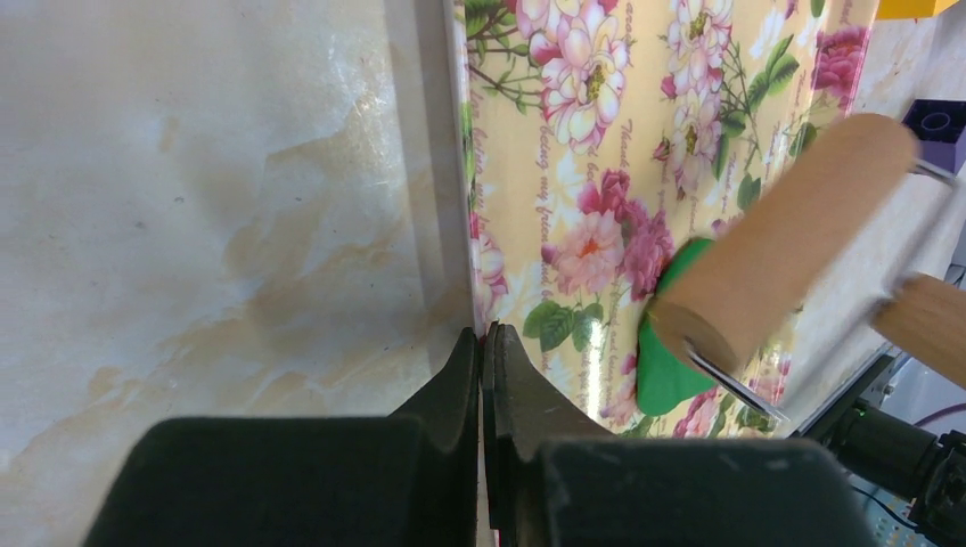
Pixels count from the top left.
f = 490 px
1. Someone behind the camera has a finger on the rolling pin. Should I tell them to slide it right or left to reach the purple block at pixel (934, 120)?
Right.
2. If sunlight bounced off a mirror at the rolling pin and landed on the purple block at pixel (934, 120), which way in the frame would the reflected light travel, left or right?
Right.
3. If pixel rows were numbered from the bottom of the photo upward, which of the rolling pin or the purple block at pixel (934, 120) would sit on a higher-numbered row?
The purple block.
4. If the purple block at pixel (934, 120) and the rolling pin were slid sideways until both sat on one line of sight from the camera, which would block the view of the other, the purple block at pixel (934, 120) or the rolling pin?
The rolling pin.
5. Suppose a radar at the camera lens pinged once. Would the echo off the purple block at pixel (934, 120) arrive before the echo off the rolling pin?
No.
